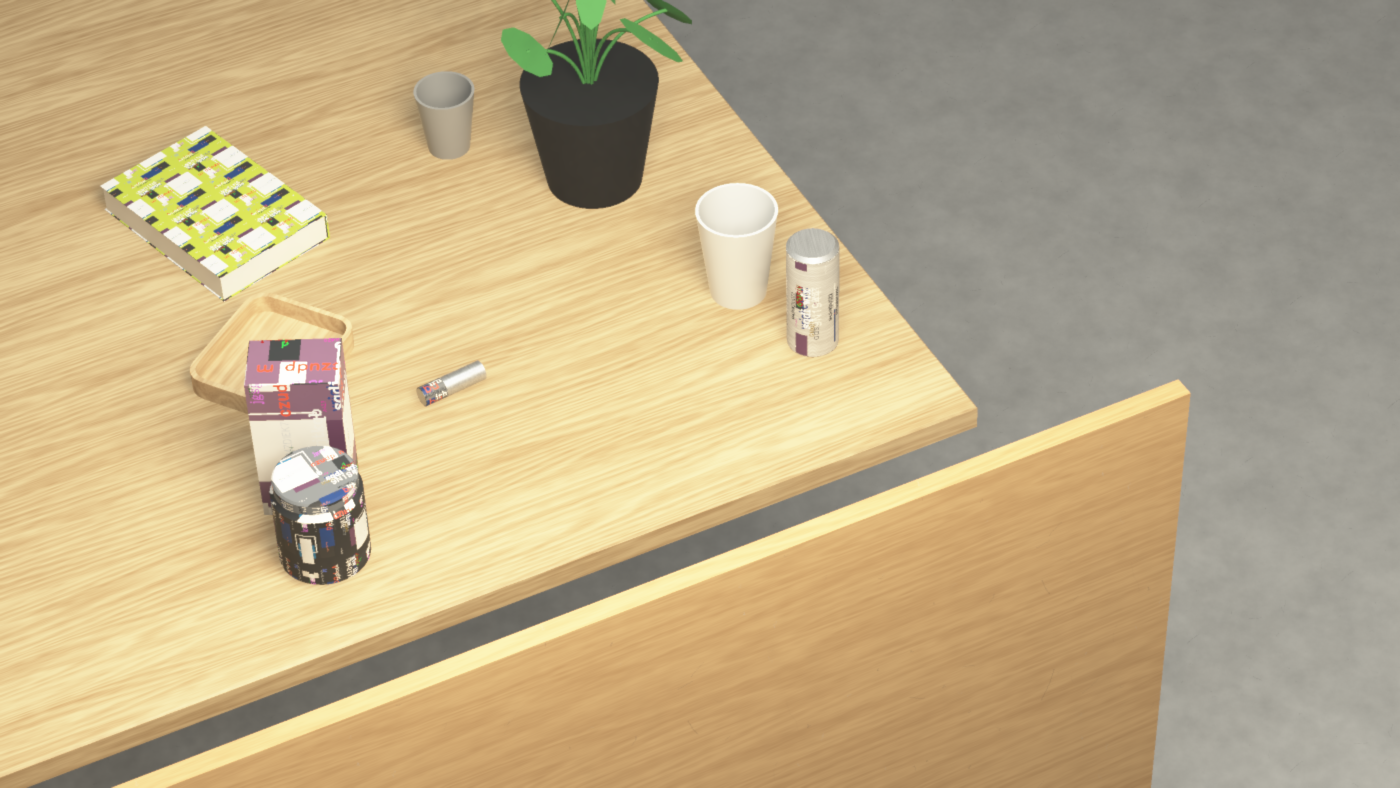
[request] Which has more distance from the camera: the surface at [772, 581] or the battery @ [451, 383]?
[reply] battery @ [451, 383]
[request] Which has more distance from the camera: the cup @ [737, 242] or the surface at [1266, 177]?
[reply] surface at [1266, 177]
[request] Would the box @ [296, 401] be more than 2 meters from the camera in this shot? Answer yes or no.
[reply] Yes.
